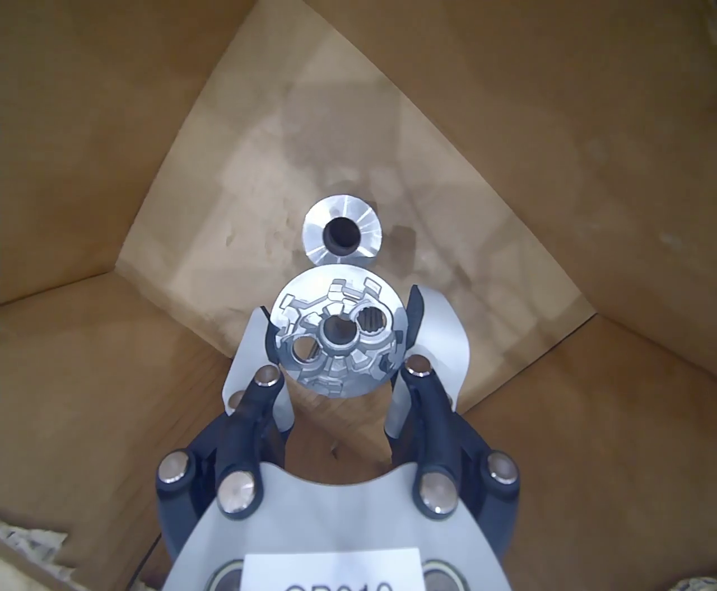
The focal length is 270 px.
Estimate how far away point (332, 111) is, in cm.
15.4
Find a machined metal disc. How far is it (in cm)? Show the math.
Pixel: (335, 342)
Edge pixels: (328, 265), (354, 396)
Size in the image = sqrt((354 - 328)^2 + (396 - 265)^2) = 134 px
Real size: about 5.4 cm
Depth = focal length * real size / size in the image = 270 * 5.4 / 134 = 10.9 cm
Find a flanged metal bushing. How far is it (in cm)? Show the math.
Pixel: (343, 234)
Edge pixels: (302, 228), (381, 231)
Size in the image = sqrt((381 - 302)^2 + (231 - 228)^2) = 79 px
Real size: about 3.9 cm
Depth = focal length * real size / size in the image = 270 * 3.9 / 79 = 13.3 cm
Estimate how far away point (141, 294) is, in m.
0.205
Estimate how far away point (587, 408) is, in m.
0.148
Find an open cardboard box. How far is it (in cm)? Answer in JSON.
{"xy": [112, 141], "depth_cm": 12.8}
